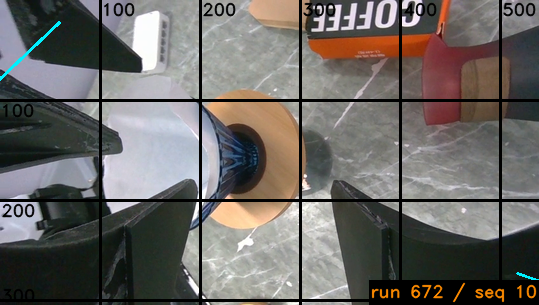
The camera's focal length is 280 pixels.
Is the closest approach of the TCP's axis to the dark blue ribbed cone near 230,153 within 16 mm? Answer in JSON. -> {"estimate": false}
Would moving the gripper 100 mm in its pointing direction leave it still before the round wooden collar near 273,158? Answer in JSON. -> {"estimate": false}
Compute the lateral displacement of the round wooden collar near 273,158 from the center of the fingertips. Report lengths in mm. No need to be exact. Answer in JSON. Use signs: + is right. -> {"right_mm": 5}
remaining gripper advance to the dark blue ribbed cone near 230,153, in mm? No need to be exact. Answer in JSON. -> {"estimate_mm": 38}
